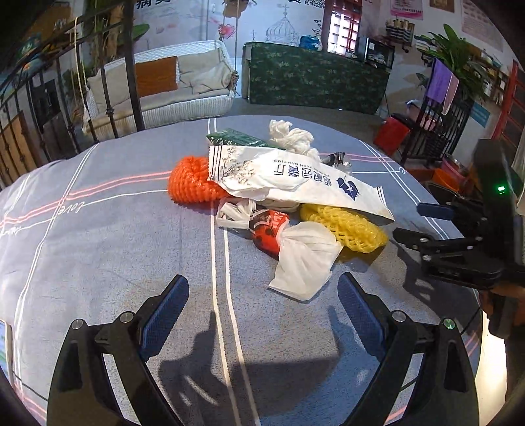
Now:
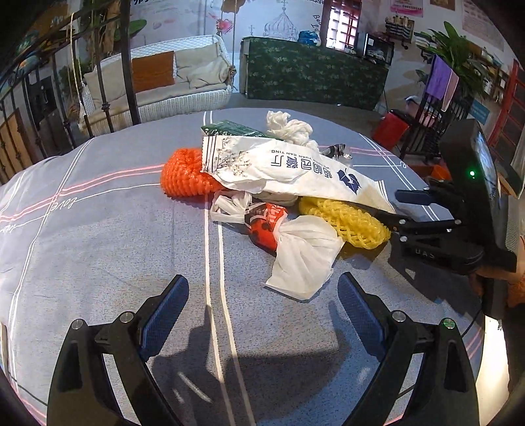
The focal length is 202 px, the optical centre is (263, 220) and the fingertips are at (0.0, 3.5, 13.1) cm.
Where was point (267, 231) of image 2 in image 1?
[270, 237]
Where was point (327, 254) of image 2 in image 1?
[327, 257]
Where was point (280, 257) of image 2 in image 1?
[283, 260]
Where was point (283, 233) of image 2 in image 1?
[286, 238]
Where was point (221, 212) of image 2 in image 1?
[227, 218]
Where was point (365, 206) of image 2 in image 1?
[363, 212]
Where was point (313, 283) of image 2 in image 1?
[313, 285]
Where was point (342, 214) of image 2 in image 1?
[340, 220]
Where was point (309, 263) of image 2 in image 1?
[309, 267]
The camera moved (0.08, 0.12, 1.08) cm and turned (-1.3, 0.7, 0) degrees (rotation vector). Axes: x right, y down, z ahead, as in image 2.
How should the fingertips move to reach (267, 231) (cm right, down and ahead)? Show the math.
Same point in image 1: (270, 237)
Lens distortion: small
Corrected for the turn = (270, 237) rotated by (1.3, -0.7, 0) degrees = (268, 232)
Disparity in x = 268 − 267 = 1 px, too small to triangulate
Depth by eye ≈ 15.8 cm
Right of the camera = (x − centre x) × depth / focal length = (267 − 263) × 15.8 / 202 = 0.3 cm
Down from the camera = (y − centre y) × depth / focal length = (231 − 220) × 15.8 / 202 = 0.9 cm
Offset = (right, down, depth) − fingertips = (0.3, 0.9, 15.8) − (0.0, 3.5, 13.1) = (0.3, -2.6, 2.7) cm
Is that point where the fingertips would close? no
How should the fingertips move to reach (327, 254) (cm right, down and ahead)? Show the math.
Same point in image 1: (327, 257)
Lens distortion: small
Corrected for the turn = (327, 257) rotated by (1.3, -0.7, 0) degrees = (324, 252)
Disparity in x = 324 − 327 = -3 px, too small to triangulate
Depth by eye ≈ 14.1 cm
Right of the camera ≈ 4.7 cm
Down from the camera ≈ 2.5 cm
Offset = (right, down, depth) − fingertips = (4.7, 2.5, 14.1) − (0.0, 3.5, 13.1) = (4.7, -1.0, 1.0) cm
Is that point where the fingertips would close? maybe
